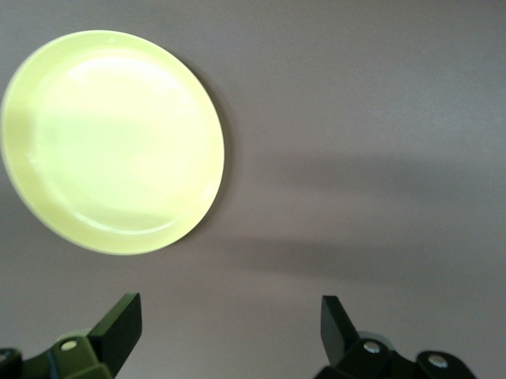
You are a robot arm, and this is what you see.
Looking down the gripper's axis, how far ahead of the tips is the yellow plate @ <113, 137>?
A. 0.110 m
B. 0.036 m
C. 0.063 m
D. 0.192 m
A.
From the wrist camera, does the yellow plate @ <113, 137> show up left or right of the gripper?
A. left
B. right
A.
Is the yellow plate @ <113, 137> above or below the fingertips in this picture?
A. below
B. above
B.
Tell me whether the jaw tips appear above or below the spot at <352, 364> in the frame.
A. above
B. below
A.
